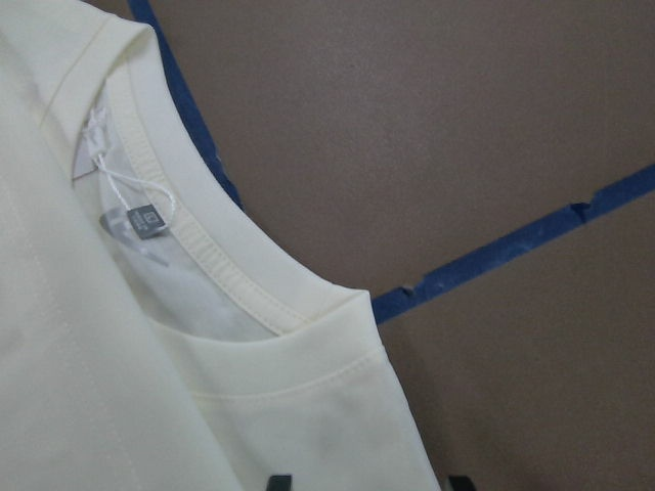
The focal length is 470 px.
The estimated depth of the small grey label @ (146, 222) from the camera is 207 mm.
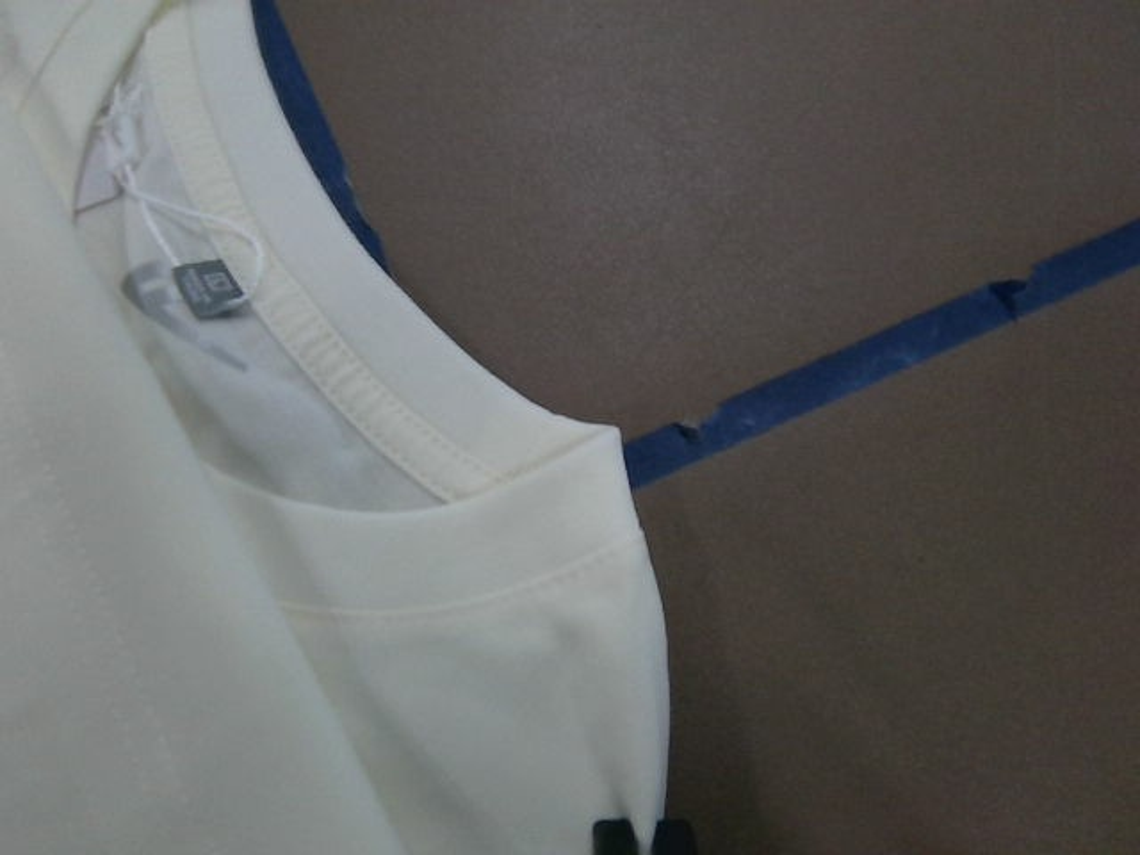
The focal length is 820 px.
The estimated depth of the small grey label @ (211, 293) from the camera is 194 mm.
